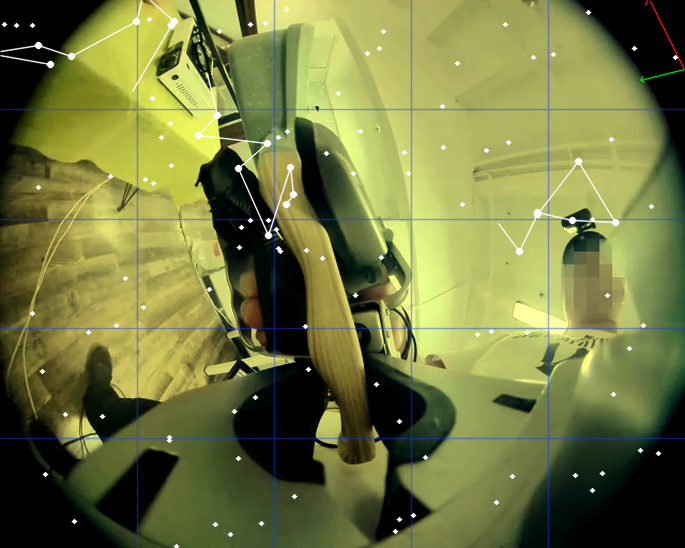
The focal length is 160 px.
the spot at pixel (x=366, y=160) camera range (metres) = 3.2
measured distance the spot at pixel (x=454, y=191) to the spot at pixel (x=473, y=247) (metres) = 0.9
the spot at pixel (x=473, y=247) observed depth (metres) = 2.0
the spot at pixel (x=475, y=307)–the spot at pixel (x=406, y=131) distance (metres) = 2.7
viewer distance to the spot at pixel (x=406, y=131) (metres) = 1.4
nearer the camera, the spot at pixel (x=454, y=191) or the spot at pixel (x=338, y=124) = spot at pixel (x=454, y=191)
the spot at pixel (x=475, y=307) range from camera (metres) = 2.1
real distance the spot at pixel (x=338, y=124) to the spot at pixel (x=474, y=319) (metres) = 4.7
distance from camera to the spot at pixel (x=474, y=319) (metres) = 2.2
